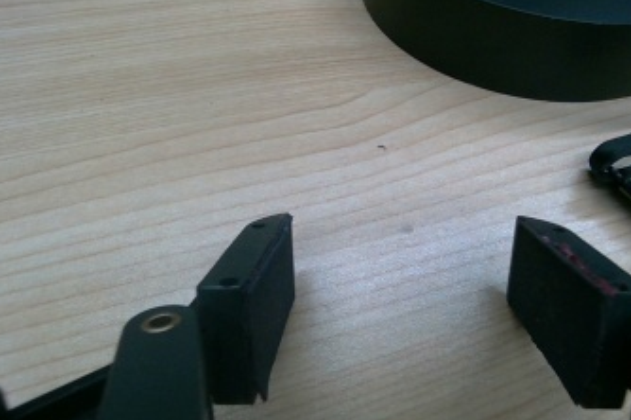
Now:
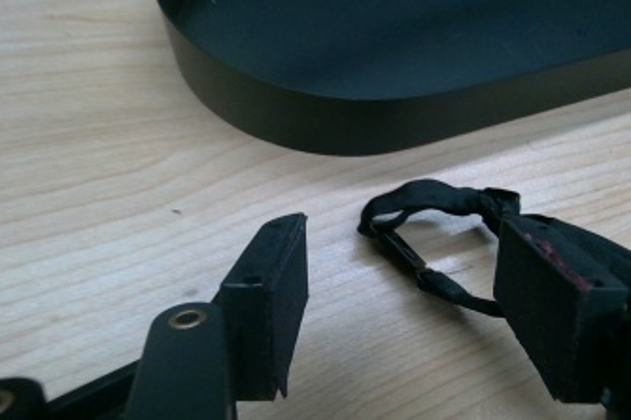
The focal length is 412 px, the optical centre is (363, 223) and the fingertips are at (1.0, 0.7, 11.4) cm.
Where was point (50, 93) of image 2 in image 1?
[248, 33]
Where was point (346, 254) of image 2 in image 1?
[571, 203]
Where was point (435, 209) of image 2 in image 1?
out of view
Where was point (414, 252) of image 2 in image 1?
out of view
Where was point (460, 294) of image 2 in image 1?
out of view
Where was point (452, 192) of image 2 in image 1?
out of view
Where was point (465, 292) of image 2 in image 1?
out of view
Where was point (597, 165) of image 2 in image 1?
out of view
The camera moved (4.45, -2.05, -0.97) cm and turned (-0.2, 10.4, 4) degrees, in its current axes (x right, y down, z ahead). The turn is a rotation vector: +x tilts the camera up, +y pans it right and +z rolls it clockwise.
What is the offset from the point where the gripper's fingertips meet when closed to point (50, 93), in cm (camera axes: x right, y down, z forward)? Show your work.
Match in image 1: (248, 33)
Lens distortion: small
Without the rotation = (248, 33) rotated by (0.2, -10.4, -4) degrees = (147, 29)
Parallax in x = 147 - 50 = 97 px
Pixels from centre = 147 - 363 = -216 px
Depth = (focal length * move right - pixels from centre * move ahead) / parallax = (412 * 4.45 - (-216) * (-0.97)) / 97 = (1833.4 - 209.52) / 97 = 1623.88 / 97 = 16.7 cm
Right of the camera ≈ -12.9 cm
Down from the camera ≈ -5.3 cm
Offset = (right, down, depth) - fingertips = (-12.9, -5.3, 16.7) - (1.0, 0.7, 11.4) = (-13.9, -6.0, 5.3) cm
Between the fingers? no
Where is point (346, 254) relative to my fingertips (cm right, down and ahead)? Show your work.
Match in image 1: (571, 203)
Lens distortion: small
Without the rotation = (571, 203) rotated by (0.2, -10.4, -4) degrees = (482, 192)
Parallax in x = 482 - 346 = 136 px
Pixels from centre = 482 - 363 = 119 px
Depth = (focal length * move right - pixels from centre * move ahead) / parallax = (412 * 4.45 - 119 * (-0.97)) / 136 = (1833.4 - (-115.43)) / 136 = 1948.83 / 136 = 14.3 cm
Right of the camera = (x - centre x) * depth / focal length = (346 - 363) * 14.3 / 412 = -0.6 cm
Down from the camera = (y - centre y) * depth / focal length = (254 - 223) * 14.3 / 412 = 1.1 cm
Offset = (right, down, depth) - fingertips = (-0.6, 1.1, 14.3) - (1.0, 0.7, 11.4) = (-1.6, 0.4, 2.9) cm
Between the fingers? no
